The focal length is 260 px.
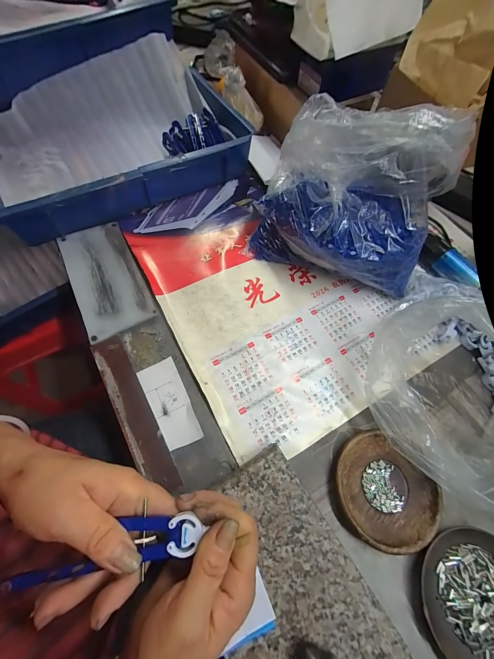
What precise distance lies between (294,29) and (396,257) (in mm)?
380

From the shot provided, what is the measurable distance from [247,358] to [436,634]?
1.051ft

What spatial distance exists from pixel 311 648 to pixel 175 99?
33.34 inches

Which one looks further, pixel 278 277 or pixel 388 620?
pixel 278 277

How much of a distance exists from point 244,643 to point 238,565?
4.33 inches

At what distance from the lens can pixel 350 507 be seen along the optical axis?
0.279 metres

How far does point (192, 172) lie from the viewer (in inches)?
17.31

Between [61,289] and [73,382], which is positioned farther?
[73,382]

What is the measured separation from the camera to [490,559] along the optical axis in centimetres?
27.0

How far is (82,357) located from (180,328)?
0.910 metres

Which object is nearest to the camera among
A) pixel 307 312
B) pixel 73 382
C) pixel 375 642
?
pixel 375 642

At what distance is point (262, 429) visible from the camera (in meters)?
0.318

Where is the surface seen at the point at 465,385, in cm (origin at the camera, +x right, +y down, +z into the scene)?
(29.2, 7.5, 35.2)

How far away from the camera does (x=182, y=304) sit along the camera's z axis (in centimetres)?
38.8

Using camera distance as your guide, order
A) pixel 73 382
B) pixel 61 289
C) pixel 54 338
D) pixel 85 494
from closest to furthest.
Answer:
pixel 85 494 < pixel 61 289 < pixel 54 338 < pixel 73 382

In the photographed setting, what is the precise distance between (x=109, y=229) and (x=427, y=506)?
0.570 metres

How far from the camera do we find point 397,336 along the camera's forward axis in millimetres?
308

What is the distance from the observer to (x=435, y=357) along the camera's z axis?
14.57 inches

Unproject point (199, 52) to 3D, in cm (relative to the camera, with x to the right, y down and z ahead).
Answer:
(-13.2, -77.2, 73.6)

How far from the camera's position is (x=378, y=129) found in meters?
0.271

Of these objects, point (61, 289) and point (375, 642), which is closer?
point (375, 642)

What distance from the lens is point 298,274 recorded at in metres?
0.422

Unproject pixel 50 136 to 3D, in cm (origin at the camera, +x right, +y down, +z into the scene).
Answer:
(-37.6, -36.9, 50.5)
